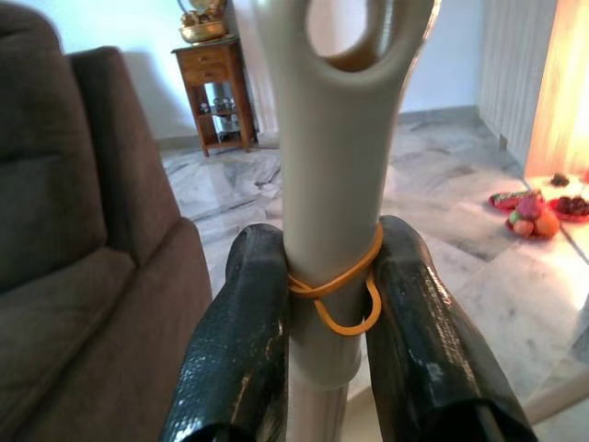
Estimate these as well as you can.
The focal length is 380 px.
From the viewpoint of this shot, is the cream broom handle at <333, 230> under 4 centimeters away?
No
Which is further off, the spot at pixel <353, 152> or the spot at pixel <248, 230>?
The spot at pixel <248, 230>
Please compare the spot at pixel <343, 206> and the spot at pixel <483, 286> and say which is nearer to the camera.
The spot at pixel <343, 206>
